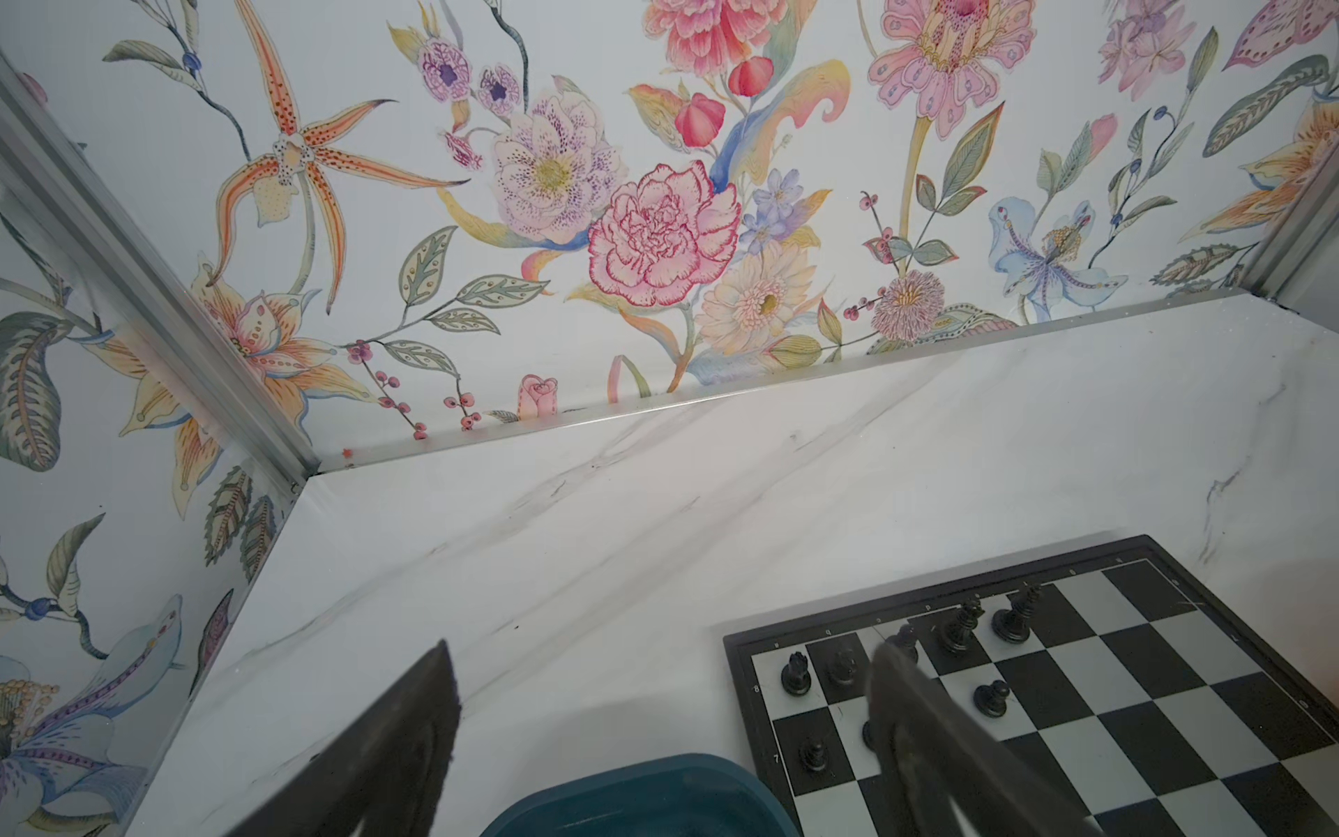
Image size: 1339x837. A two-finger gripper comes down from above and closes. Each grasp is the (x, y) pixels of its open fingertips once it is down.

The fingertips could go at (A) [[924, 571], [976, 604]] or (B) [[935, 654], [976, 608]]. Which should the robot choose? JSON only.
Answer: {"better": "B", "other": "misses"}

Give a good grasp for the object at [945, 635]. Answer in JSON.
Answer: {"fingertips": [[931, 614], [987, 654]]}

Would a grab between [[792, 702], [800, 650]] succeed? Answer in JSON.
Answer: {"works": true}

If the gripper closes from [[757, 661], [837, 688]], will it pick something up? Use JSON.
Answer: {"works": true}

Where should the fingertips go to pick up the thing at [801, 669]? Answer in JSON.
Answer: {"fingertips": [[794, 721], [798, 634]]}

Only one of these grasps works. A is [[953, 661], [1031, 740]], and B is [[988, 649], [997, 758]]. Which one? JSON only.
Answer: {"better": "A", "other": "blocked"}

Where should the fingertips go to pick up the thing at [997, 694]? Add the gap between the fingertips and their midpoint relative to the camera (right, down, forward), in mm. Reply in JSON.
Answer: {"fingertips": [[951, 684], [1033, 714]], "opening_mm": 40, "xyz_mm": [191, 158, 273]}

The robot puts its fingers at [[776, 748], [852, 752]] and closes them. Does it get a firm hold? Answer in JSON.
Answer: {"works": true}

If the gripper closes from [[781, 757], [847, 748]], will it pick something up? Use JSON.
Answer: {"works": true}

